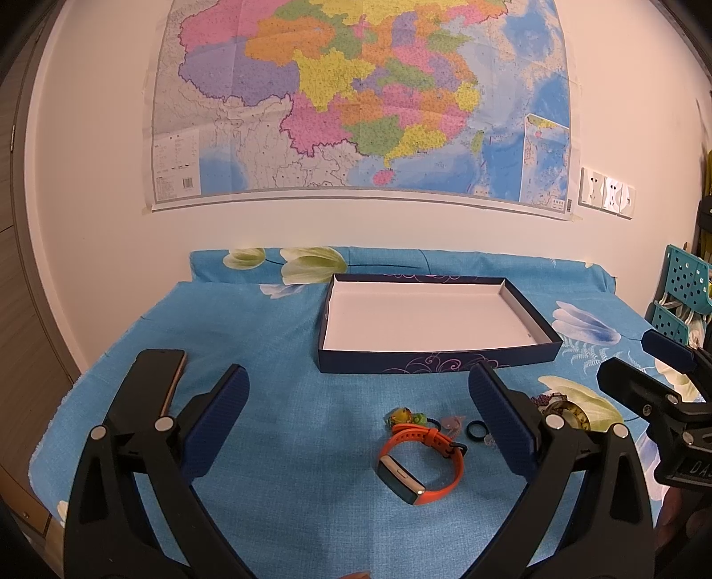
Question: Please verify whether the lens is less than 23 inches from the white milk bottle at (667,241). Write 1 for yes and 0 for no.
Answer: Not in frame.

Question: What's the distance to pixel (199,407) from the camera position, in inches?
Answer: 2.8 inches.

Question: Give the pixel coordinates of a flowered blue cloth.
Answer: (267,339)

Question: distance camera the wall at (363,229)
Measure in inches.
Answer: 19.6 inches.

